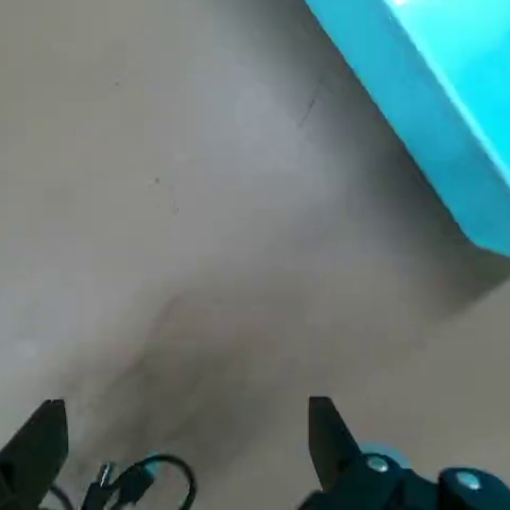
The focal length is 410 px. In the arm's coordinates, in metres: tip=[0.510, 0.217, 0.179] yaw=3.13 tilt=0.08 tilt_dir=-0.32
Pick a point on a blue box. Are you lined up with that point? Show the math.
Blue box: at (435, 96)
Where the gripper would land: (219, 306)
Offset right in the picture ≈ 0.122 m
Offset up in the picture ≈ 0.134 m
Picture right, in the arm's axes = (cos(yaw), sin(yaw)) = (cos(3.13), sin(3.13)) = (-1.000, 0.012)
Picture up, in the arm's axes = (-sin(yaw), cos(yaw)) = (-0.012, -1.000)
Move = offset right × picture right + offset up × picture up = 0.122 × (-1.000, 0.012) + 0.134 × (-0.012, -1.000) = (-0.124, -0.133) m
Target = tip + move = (0.510, 0.217) + (-0.124, -0.133) = (0.386, 0.084) m
Length of the move = √((-0.124)² + (-0.133)²) = 0.182 m
Lined up (within 0.02 m)? 0.182 ≥ 0.02, so no
